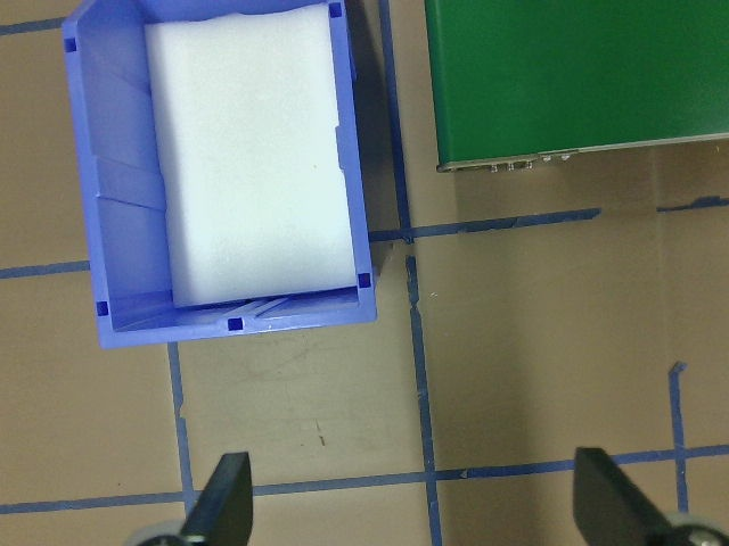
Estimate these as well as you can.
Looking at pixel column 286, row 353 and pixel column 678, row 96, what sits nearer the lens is pixel column 678, row 96.
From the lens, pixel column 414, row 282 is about 51 cm away.
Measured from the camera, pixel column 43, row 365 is 53 cm away.
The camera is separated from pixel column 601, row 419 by 51 cm.
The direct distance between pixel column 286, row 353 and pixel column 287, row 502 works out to 15 cm.
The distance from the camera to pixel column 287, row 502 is 53 cm.
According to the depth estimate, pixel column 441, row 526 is 52 cm from the camera.
